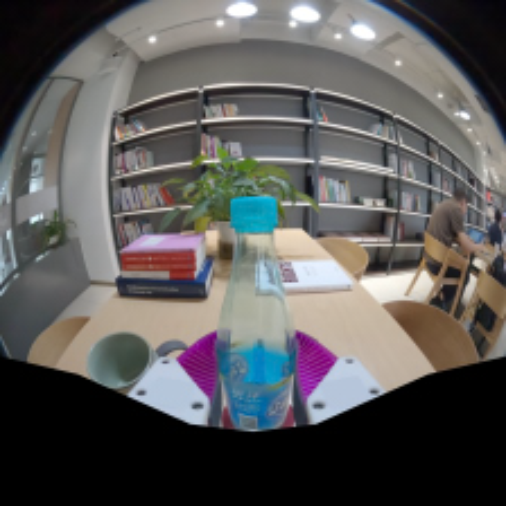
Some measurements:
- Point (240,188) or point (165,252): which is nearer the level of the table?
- Point (165,252) is lower.
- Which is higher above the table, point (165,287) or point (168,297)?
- It's point (165,287).
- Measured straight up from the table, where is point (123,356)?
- It's 51 millimetres up.
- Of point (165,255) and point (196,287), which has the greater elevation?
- It's point (165,255).
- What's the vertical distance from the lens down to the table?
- It's 245 millimetres up.
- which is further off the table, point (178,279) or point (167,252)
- Point (167,252) is higher.
